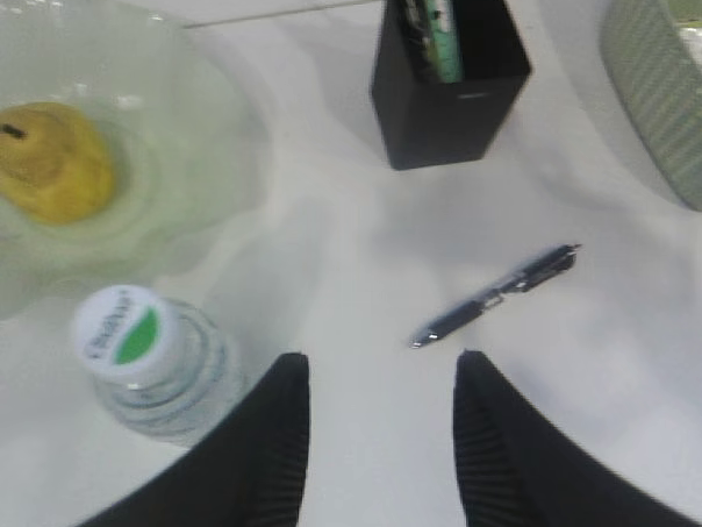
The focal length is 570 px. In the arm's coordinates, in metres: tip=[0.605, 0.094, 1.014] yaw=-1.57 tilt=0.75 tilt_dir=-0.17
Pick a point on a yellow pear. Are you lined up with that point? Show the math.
Yellow pear: at (52, 163)
Spot straight below the gripper: (314, 439)
Offset right in the picture ≈ -0.155 m
Offset up in the picture ≈ 0.141 m
Picture right, in the arm's axes = (cos(yaw), sin(yaw)) = (cos(-1.57), sin(-1.57)) = (0.001, -1.000)
Picture up, in the arm's axes = (-sin(yaw), cos(yaw)) = (1.000, 0.001)
Move = offset right × picture right + offset up × picture up = -0.155 × (0.001, -1.000) + 0.141 × (1.000, 0.001) = (0.141, 0.155) m
Target = tip + move = (0.605, 0.094) + (0.141, 0.155) = (0.746, 0.249) m
Distance to move = √(0.141² + 0.155²) = 0.210 m
Lined up (within 0.02 m)? 0.210 ≥ 0.02, so no
